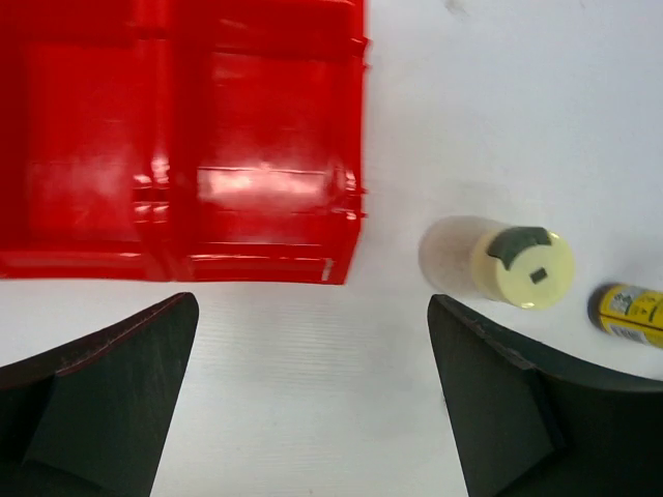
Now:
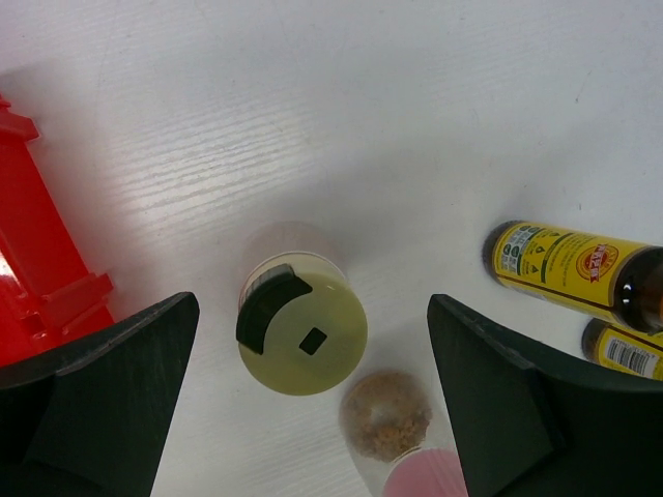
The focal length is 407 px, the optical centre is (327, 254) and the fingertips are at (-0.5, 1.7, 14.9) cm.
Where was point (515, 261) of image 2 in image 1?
[625, 305]
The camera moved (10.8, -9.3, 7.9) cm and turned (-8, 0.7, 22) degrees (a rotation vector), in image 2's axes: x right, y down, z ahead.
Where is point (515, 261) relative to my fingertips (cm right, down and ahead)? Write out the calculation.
In image 1: (625, 305)
Lens distortion: small
With the camera's turn undone = (625, 305) rotated by (8, -0.7, -22) degrees = (608, 135)
Parallax in y = 135 − 261 = -126 px
Pixels from centre = 135 − 254 = -119 px
Depth = (focal length × move down − pixels from centre × move ahead) ÷ parallax = (407 × (-9.3) − (-119) × 7.9) ÷ (-126) = (-3785.1 − (-940.1)) ÷ (-126) = -2845 ÷ (-126) = 22.6 cm
Right of the camera = (x − centre x) × depth ÷ focal length = (515 − 327) × 22.6 ÷ 407 = 10.4 cm
Down from the camera = (y − centre y) × depth ÷ focal length = (261 − 254) × 22.6 ÷ 407 = 0.4 cm
From the fingertips = (right, down, depth) − fingertips = (10.4, 0.4, 22.6) − (-0.5, 1.7, 14.9) = (10.9, -1.3, 7.7) cm
If I closed now, would that point be between the fingertips? no
